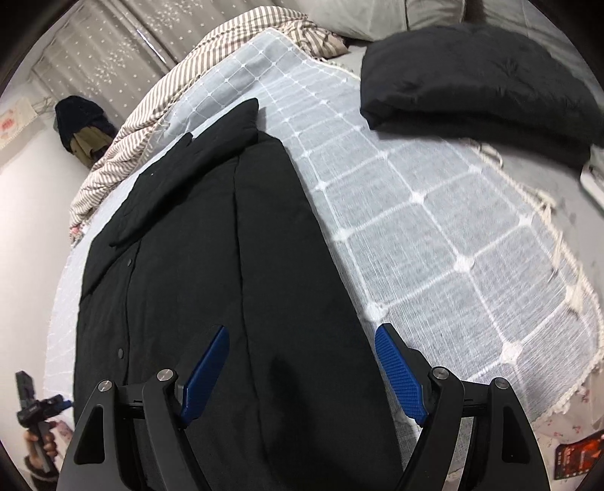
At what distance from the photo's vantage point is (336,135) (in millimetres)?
258

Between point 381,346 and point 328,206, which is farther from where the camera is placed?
point 328,206

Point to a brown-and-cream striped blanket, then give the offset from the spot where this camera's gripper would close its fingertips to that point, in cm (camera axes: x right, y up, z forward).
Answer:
(165, 92), offset (-51.8, 67.4, 44.1)

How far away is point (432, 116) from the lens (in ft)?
0.577

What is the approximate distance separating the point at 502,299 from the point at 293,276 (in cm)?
15.0

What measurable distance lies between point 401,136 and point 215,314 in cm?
25.9

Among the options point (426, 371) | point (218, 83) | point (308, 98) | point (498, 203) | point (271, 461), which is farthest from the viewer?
point (218, 83)

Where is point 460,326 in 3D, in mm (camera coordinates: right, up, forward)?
(97, -39, 116)

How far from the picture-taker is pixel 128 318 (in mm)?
250

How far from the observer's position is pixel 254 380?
13.4 cm

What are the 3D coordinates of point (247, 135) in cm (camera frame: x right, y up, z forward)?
(-8.2, 18.7, 29.4)

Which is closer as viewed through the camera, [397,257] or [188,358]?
[188,358]

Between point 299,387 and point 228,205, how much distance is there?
20.2 cm

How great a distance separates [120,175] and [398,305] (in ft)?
3.888

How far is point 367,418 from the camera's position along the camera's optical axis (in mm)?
102

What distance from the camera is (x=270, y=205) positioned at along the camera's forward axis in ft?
0.694

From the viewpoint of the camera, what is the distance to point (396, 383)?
8.2 cm

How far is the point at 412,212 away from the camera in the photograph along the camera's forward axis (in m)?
0.166
